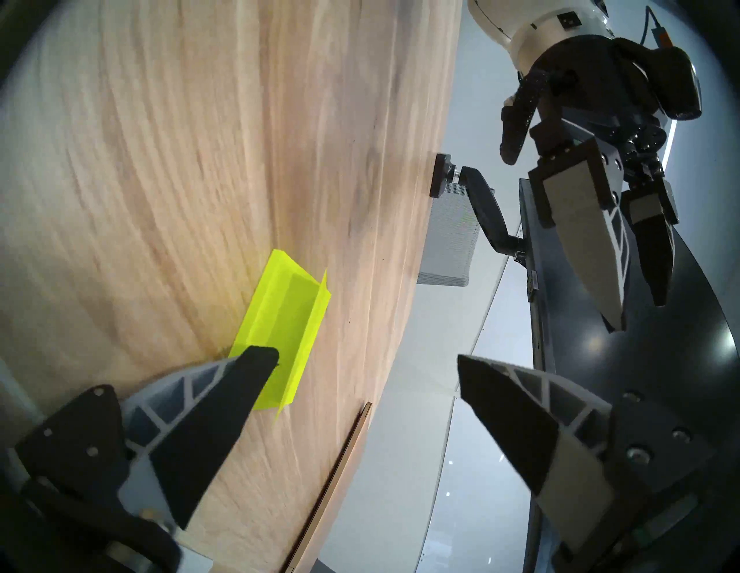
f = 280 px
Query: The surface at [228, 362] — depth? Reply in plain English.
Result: About 86 millimeters.
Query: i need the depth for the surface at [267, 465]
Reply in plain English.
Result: Approximately 176 millimeters.
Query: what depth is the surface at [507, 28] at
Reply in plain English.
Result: I'd say 181 millimeters.
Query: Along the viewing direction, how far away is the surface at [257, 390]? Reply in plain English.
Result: Roughly 94 millimeters from the viewpoint.
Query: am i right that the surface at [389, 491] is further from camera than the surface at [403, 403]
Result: Nope
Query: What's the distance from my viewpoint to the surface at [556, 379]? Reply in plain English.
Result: About 75 millimeters.
